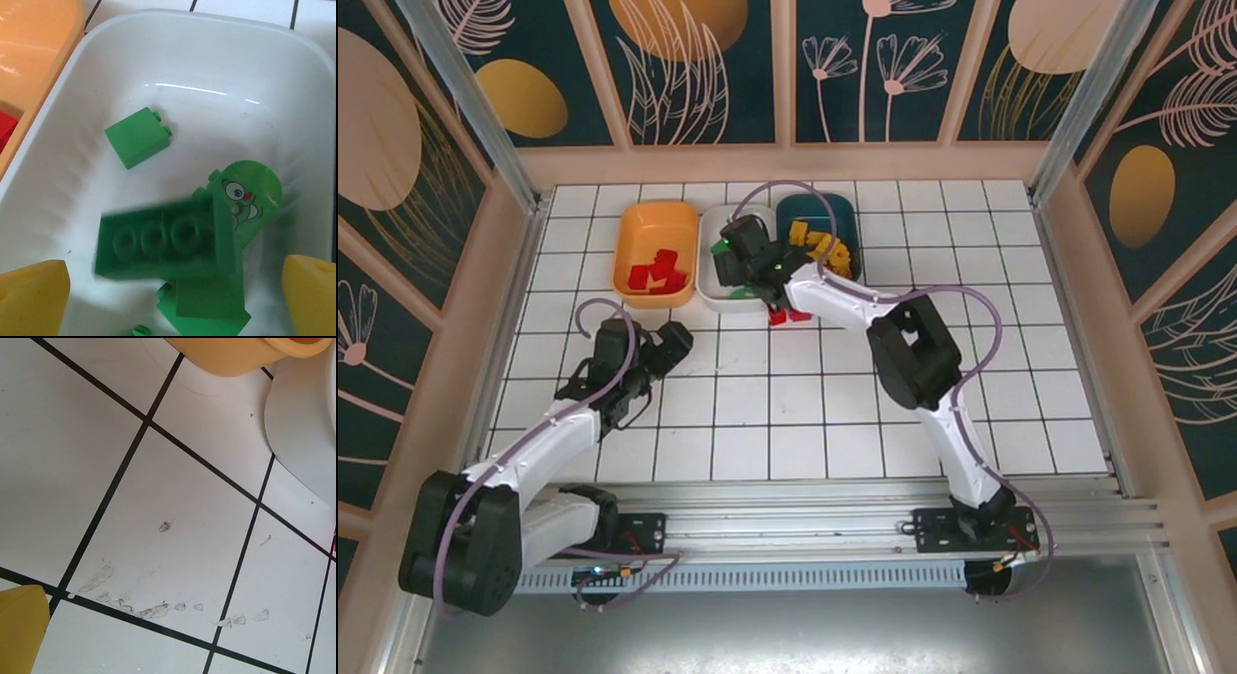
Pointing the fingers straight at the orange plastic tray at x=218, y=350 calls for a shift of 1.2 centimeters to the right and 6.7 centimeters up.
